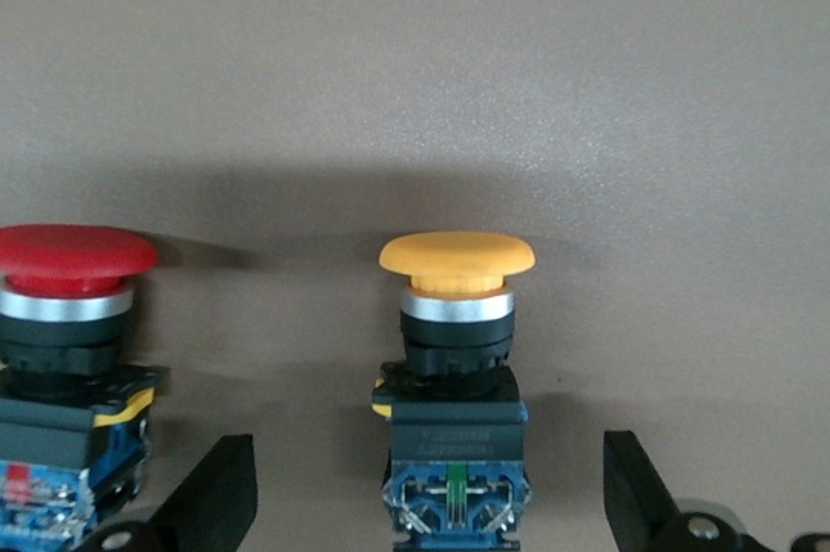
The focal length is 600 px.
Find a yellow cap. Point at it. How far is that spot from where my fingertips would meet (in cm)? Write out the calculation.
Where the fingertips would meet: pixel (429, 443), depth ≈ 16.4 cm
Yellow cap: pixel (457, 256), depth ≈ 14.8 cm
Ahead = object depth − fingertip depth = 14.8 − 16.4 = -1.6 cm
Right of the fingertips ≈ 0.8 cm
Down from the fingertips ≈ -5.3 cm
Straight-line distance = √(ahead² + right² + down²) = √((-1.6)² + 0.8² + (-5.3)²) = 5.6 cm
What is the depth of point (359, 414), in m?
0.174
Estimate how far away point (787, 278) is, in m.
0.178
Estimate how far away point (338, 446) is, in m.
0.175
